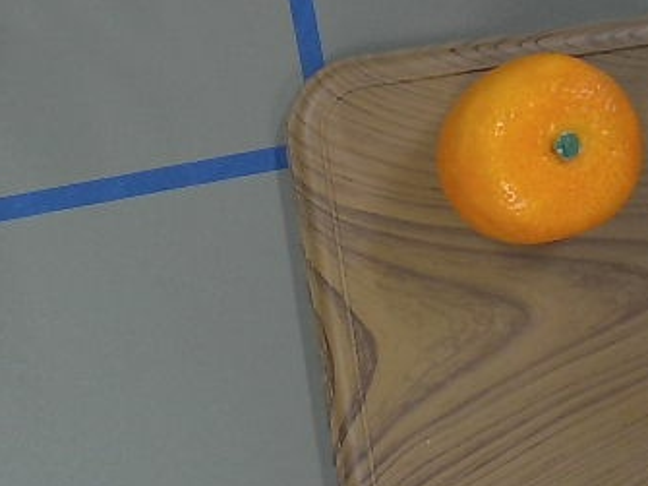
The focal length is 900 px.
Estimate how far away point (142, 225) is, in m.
0.379
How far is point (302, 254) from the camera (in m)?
0.378
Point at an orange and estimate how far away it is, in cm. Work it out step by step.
Pixel: (540, 146)
Edge pixels: (448, 197), (633, 104)
Span in the image = sqrt((633 - 448)^2 + (197 - 104)^2) = 207 px
Actual span ≈ 7.3 cm
Distance from the camera = focal length * actual span / span in the image = 900 * 7.3 / 207 = 31.7 cm
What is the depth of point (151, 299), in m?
0.378
